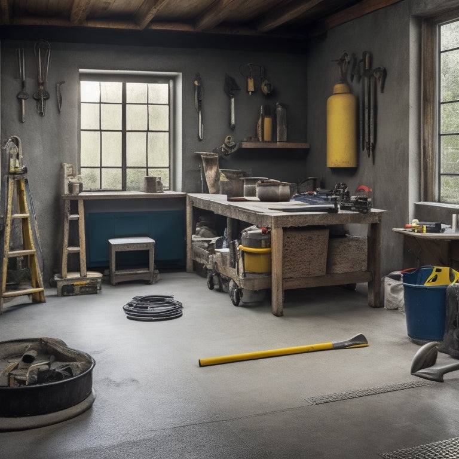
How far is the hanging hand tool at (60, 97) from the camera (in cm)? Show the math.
Edge pixels: (62, 80), (58, 112)
Actual size across the view ≈ 37.9 cm
Size in the image = √((62 − 58)² + (112 − 80)²) = 32 px
Focal length ≈ 590 px
Distance = focal length × actual size / size in the image = 590 × 37.9 / 32 = 698.8 cm
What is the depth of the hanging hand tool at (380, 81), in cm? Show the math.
Edge pixels: (381, 66), (381, 93)
Actual size across the view ≈ 28.2 cm
Size in the image = 93 − 66 = 27 px
Distance = focal length × actual size / size in the image = 590 × 28.2 / 27 = 616.2 cm
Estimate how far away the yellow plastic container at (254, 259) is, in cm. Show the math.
Edge pixels: (239, 249), (270, 249)
Actual size across the view ≈ 28.7 cm
Size in the image = 270 − 239 = 31 px
Distance = focal length × actual size / size in the image = 590 × 28.7 / 31 = 546.2 cm
